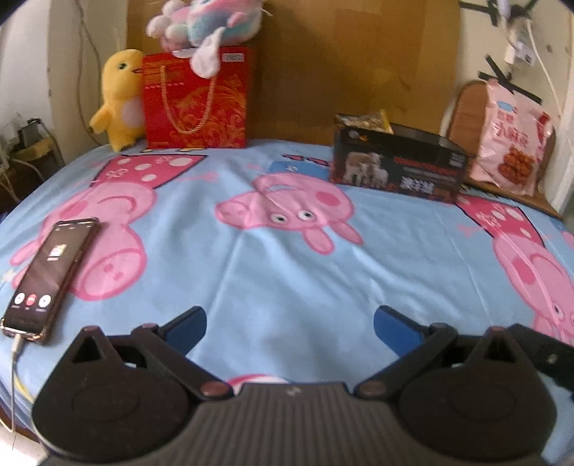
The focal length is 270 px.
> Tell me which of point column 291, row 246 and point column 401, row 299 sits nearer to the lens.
point column 401, row 299
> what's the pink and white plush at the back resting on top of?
It's on top of the red box-like thing with a cord hanging down its front.
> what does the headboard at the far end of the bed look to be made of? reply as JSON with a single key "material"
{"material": "wood"}
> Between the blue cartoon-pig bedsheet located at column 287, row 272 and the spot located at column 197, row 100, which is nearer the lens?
the blue cartoon-pig bedsheet
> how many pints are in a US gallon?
8 pints
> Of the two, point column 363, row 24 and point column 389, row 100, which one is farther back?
point column 389, row 100
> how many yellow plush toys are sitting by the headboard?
There is one yellow plush toy.
